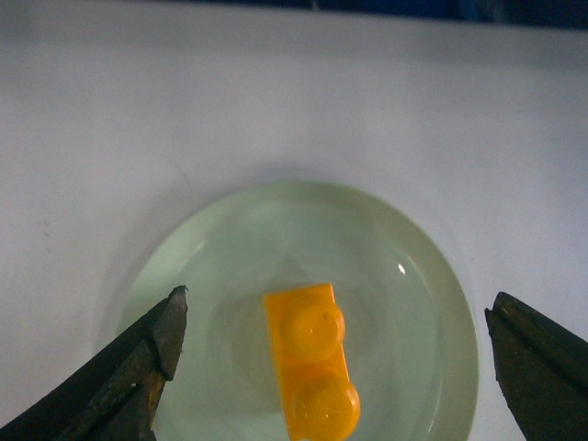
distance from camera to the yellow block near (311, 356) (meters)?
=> Approx. 0.144 meters.
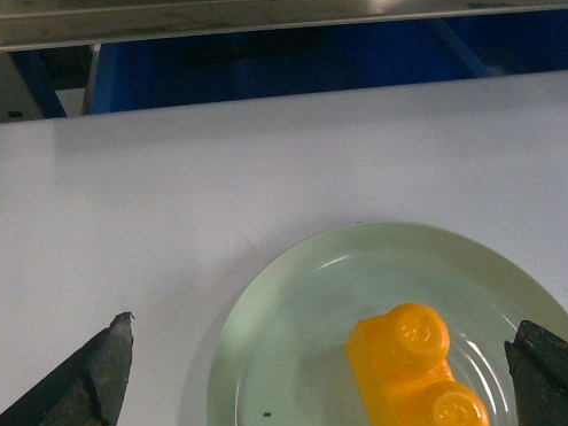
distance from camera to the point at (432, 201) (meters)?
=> Approx. 0.277 meters.
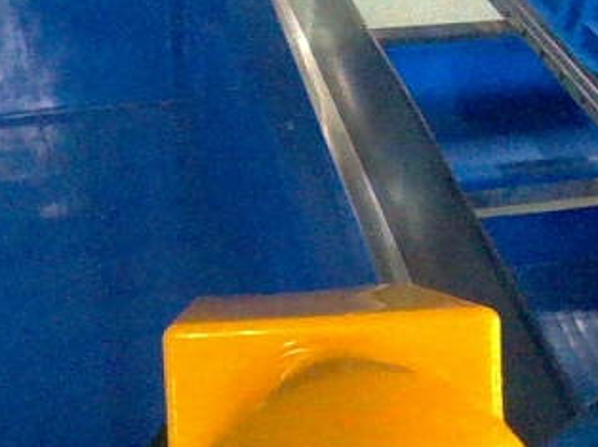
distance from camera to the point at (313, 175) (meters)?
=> Approx. 0.230 meters.
